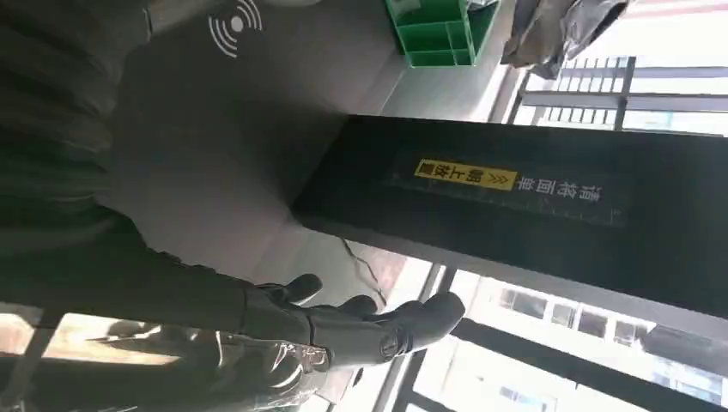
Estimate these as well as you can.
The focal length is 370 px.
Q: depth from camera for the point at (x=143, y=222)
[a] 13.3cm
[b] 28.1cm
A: b
